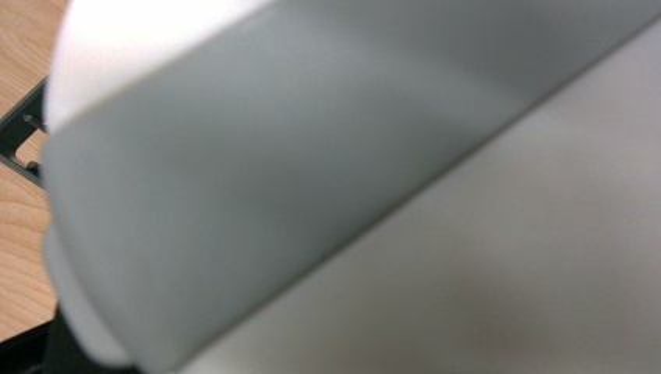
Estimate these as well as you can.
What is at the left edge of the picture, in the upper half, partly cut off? a dark, frame-like part
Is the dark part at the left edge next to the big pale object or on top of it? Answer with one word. Next
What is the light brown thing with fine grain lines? It is a surface that looks like wood.
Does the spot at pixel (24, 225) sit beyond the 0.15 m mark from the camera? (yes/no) yes
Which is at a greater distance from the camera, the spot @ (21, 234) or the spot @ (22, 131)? the spot @ (21, 234)
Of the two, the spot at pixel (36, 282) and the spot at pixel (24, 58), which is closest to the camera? the spot at pixel (36, 282)
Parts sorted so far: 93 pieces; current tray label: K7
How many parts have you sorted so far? I have sorted 93 pieces so far.
